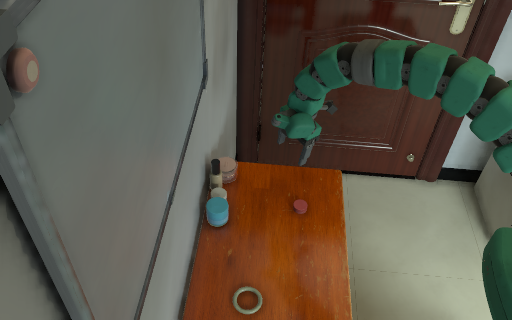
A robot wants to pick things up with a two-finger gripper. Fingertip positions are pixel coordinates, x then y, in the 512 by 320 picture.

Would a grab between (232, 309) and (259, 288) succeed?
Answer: Yes

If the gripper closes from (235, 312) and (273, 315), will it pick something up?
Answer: No

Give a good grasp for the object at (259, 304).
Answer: [[228, 299], [265, 301]]

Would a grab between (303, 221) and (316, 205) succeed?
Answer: No

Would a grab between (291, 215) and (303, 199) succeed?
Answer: Yes

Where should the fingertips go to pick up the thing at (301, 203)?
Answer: [[288, 206], [310, 210]]

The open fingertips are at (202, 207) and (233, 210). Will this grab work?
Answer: Yes

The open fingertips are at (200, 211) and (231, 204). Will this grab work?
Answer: Yes

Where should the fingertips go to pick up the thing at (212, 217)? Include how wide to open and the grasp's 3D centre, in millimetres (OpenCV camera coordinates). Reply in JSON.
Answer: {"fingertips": [[203, 205], [234, 210]], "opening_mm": 86, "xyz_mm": [-103, 133, 1300]}

